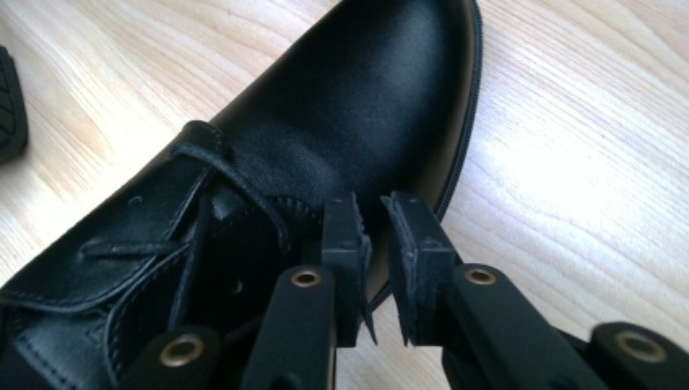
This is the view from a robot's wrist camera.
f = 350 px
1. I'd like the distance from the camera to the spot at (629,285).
0.156 meters
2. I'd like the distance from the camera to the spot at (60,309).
0.090 meters
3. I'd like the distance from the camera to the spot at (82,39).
0.229 meters
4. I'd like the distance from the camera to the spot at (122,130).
0.212 meters
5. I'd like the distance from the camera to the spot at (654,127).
0.165 meters
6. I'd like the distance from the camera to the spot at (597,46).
0.176 meters
